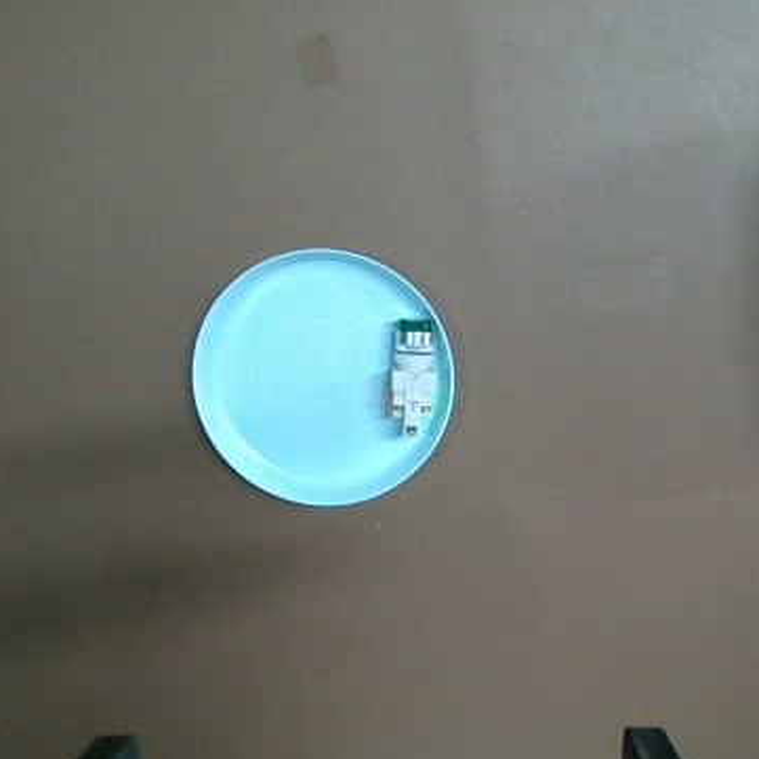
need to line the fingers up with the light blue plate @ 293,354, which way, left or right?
Left, as far as I can tell.
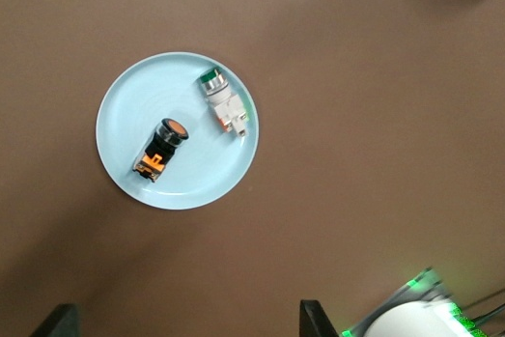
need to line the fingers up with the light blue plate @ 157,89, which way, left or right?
Left, as far as I can tell.
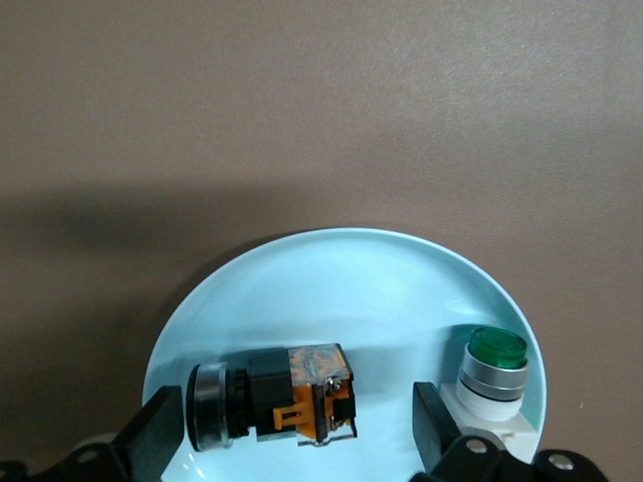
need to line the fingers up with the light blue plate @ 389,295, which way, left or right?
Right, as far as I can tell.
